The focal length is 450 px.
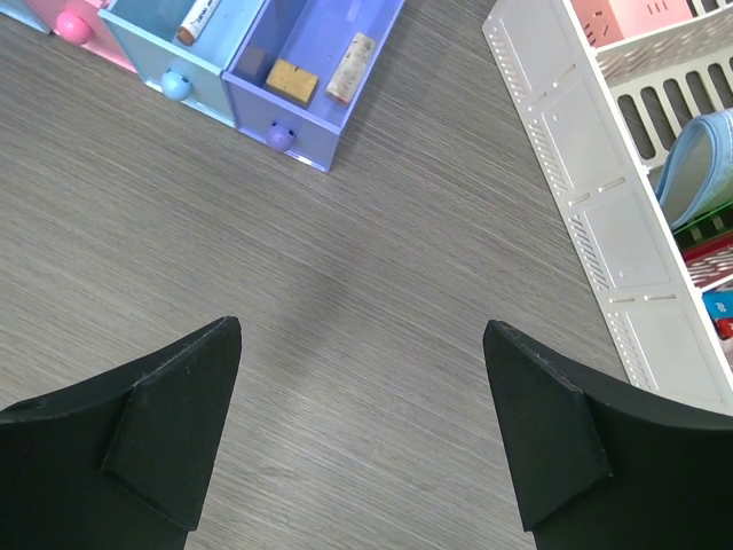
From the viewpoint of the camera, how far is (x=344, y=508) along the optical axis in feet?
1.03

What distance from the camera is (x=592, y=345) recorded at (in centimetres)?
35.1

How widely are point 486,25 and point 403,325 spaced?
0.25 meters

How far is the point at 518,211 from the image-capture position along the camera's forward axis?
0.35 meters

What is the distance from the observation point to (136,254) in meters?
0.31

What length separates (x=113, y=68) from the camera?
12.72 inches

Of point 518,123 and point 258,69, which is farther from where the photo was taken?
point 518,123

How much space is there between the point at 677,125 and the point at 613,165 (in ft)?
0.49

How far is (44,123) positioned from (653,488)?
39.1 cm

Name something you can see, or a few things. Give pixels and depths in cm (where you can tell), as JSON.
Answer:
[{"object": "purple bin", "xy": [333, 115]}, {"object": "grey eraser", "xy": [349, 52], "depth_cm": 33.3}, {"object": "gold clip", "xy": [292, 80], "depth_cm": 32.1}]

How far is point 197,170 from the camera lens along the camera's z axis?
324 millimetres

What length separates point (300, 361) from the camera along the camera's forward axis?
0.32m

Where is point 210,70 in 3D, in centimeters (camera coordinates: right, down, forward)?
(-9.1, -11.7, 25.6)

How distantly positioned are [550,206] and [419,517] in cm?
25.6

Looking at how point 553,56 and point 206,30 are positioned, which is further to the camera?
point 206,30

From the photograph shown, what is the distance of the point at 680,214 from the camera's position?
25.9cm

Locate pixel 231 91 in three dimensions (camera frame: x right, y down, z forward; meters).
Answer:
(-0.083, -0.111, 0.270)

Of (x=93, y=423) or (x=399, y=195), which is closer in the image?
(x=93, y=423)
